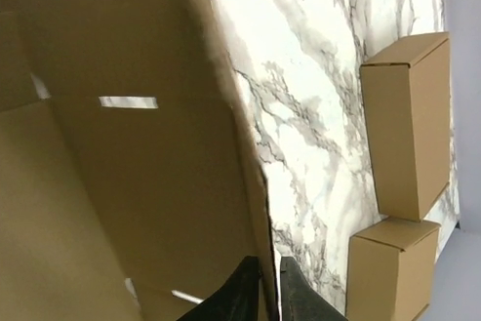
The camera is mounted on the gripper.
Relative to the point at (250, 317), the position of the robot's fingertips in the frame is higher.
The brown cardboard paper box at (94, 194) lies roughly 10.4 centimetres from the fingertips.
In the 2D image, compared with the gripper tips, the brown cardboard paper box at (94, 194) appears higher.
